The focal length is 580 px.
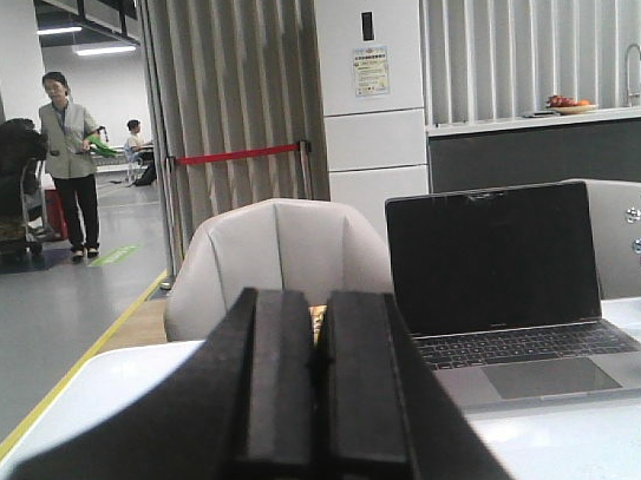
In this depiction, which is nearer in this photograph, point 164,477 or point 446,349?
point 164,477

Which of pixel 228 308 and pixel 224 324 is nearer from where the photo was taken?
pixel 224 324

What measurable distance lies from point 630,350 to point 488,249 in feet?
0.723

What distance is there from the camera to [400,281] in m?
0.860

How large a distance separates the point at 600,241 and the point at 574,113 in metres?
2.700

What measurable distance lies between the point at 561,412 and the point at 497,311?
231 mm

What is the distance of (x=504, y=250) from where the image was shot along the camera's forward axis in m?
0.860

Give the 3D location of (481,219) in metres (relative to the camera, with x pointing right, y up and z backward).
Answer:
(0.237, 0.030, -0.856)

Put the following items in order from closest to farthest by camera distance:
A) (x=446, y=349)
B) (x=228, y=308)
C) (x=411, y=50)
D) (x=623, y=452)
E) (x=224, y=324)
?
(x=224, y=324) < (x=623, y=452) < (x=446, y=349) < (x=228, y=308) < (x=411, y=50)

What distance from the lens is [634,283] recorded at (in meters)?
1.118

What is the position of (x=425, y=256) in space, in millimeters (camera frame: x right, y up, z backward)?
(155, -24, -858)

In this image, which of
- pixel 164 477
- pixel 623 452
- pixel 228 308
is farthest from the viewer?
pixel 228 308

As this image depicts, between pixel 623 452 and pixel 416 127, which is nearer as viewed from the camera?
pixel 623 452

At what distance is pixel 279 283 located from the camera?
4.047ft

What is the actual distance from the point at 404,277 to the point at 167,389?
0.790 metres

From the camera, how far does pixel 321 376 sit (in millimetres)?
93

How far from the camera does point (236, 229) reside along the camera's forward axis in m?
1.218

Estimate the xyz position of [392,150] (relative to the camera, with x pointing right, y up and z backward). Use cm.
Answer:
(42.6, 53.1, -339.9)

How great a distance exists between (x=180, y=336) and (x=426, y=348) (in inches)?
19.28

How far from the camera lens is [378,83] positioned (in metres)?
3.316

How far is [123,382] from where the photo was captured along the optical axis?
2.696 feet

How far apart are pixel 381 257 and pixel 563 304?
391 mm

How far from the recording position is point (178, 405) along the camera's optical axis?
80 millimetres
